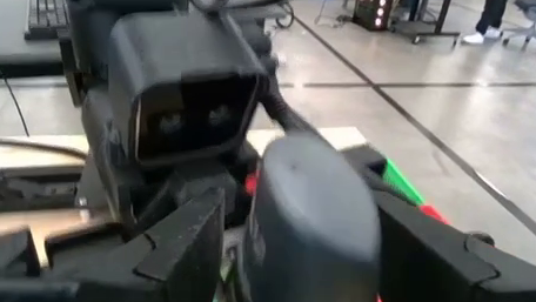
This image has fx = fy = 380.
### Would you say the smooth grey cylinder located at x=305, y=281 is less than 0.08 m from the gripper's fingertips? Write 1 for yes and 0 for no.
1

